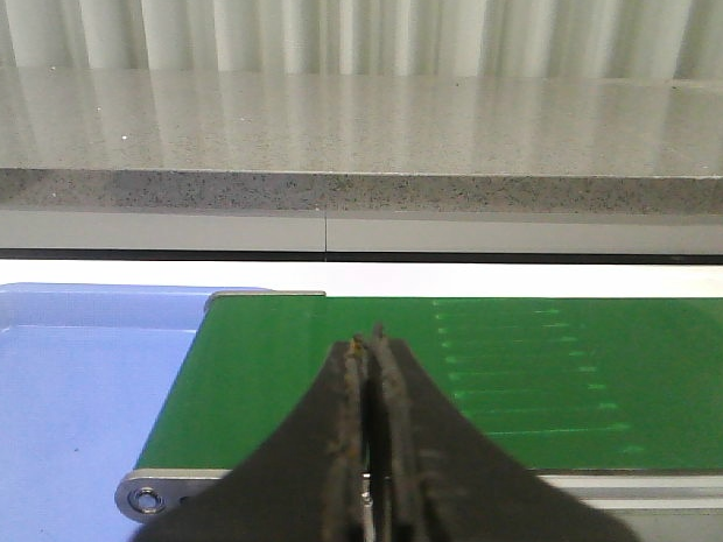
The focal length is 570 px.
How far does the camera sit from pixel (514, 467)?
(A) 13.1 centimetres
(B) 4.0 centimetres
(C) 2.2 centimetres
(D) 7.2 centimetres
D

How far does the camera sit from the pale blue plastic tray located at (72, 401)?
(A) 39.2 centimetres
(B) 10.7 centimetres
(C) 20.5 centimetres
A

How far does the camera sit from pixel (379, 511)?
(A) 5.0 centimetres
(B) 2.4 centimetres
(C) 10.2 centimetres
C

